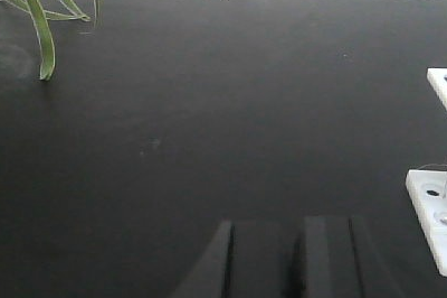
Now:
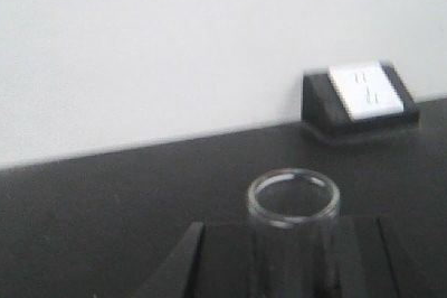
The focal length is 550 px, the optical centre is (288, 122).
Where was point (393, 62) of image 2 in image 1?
out of view
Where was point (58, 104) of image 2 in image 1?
out of view
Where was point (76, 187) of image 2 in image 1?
[330, 5]
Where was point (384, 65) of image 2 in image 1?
out of view
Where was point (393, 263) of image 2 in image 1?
on the gripper
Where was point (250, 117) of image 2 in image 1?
out of view
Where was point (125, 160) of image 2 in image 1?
out of view
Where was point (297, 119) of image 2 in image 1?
out of view
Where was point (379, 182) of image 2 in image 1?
out of view
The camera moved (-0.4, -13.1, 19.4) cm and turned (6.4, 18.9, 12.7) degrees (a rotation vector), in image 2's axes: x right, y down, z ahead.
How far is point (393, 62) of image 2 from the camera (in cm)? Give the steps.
Match in image 1: out of view, so can't triangulate
Depth ≈ 83.4 cm
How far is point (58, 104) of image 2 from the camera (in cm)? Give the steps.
Match in image 1: out of view, so can't triangulate
Depth ≈ 64.1 cm
